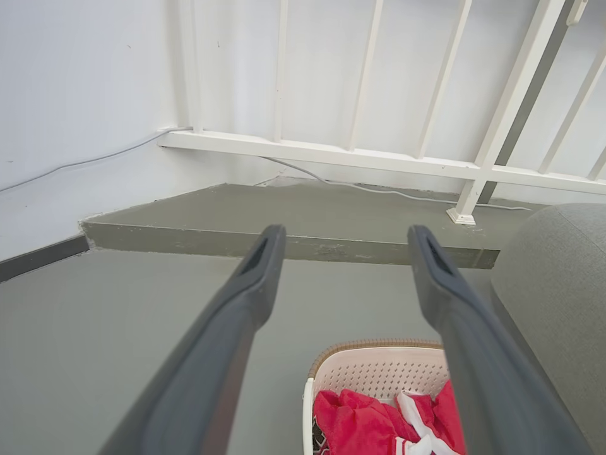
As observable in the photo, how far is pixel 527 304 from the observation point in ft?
1.76

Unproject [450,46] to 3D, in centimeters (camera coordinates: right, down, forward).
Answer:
(33.8, -41.8, 66.1)

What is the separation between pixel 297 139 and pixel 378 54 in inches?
14.20

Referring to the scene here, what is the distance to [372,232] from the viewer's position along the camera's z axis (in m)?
0.83

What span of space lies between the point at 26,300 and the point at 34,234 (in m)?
0.14

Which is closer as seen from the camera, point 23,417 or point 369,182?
point 23,417

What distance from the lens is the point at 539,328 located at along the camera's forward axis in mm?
502

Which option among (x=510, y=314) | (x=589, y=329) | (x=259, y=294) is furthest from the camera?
(x=510, y=314)

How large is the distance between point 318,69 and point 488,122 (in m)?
0.60

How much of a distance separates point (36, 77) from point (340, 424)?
75.5 cm

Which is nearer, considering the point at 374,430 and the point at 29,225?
the point at 374,430

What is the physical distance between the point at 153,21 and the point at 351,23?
516 mm

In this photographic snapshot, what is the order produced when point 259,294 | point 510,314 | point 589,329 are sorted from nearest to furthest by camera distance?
point 259,294 < point 589,329 < point 510,314

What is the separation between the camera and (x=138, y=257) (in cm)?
78.2

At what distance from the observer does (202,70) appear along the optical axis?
2.464ft

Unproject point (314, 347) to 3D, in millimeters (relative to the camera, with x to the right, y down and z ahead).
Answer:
(24, 238, 621)

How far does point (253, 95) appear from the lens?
889 millimetres

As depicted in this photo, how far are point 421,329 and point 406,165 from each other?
421 millimetres

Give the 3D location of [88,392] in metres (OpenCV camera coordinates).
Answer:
(-0.344, 0.266, 0.523)

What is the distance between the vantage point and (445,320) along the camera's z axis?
7.4cm

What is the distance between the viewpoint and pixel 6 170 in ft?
1.96

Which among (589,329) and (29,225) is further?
(29,225)

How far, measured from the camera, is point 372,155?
800 mm
